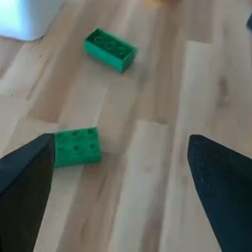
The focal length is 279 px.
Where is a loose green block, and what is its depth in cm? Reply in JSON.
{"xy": [76, 147], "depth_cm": 28.0}
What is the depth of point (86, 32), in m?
0.399
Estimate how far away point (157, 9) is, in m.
0.424
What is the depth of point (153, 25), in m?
0.406
